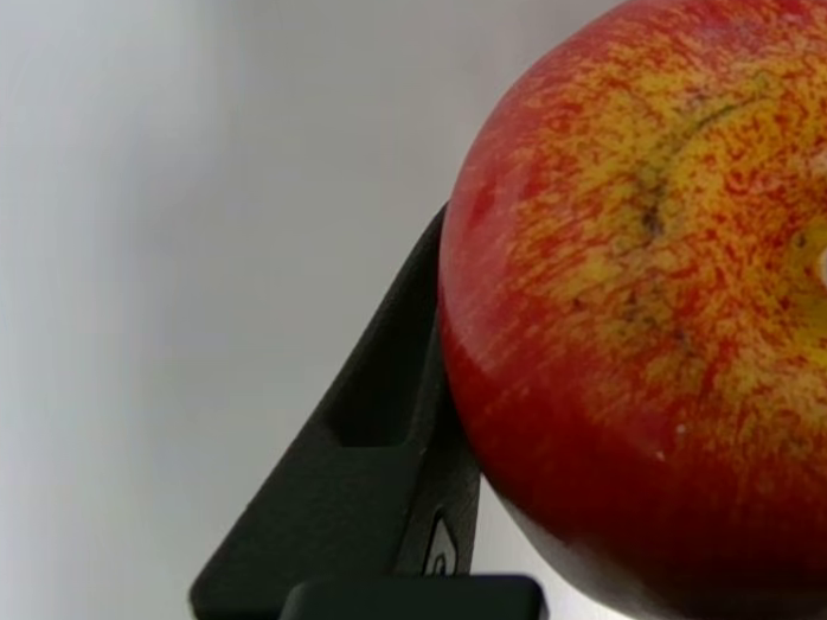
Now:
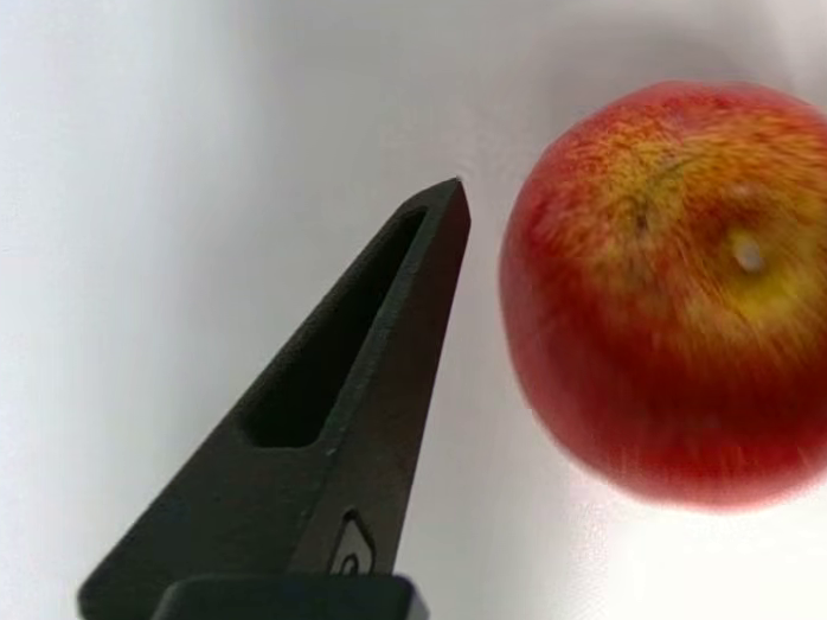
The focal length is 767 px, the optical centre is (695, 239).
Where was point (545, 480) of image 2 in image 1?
hidden
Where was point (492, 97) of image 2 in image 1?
[473, 37]
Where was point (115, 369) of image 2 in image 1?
[28, 347]
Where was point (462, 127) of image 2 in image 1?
[437, 72]
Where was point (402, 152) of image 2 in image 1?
[365, 100]
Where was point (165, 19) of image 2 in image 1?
out of view
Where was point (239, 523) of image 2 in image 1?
on the gripper
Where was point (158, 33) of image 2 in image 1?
out of view
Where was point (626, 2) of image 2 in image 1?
out of view
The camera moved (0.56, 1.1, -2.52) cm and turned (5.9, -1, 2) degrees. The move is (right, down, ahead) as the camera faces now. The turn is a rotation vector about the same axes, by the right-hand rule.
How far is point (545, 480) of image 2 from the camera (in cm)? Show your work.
Same point in image 1: hidden, so can't triangulate
Depth by eye ~ 17.7 cm
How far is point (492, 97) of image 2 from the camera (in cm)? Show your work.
Same point in image 1: (473, 37)
Lens distortion: small
With the camera's turn undone = (473, 37) rotated by (-5.9, 1, -2) degrees = (487, 128)
Shift in y = 128 - 97 = 31 px
Pixels from centre = 128 - 239 = -111 px
Depth = (focal length * move down - pixels from centre * move ahead) / shift = (767 * 1.1 - (-111) * (-2.52)) / 31 = (843.7 - 279.72) / 31 = 563.98 / 31 = 18.2 cm
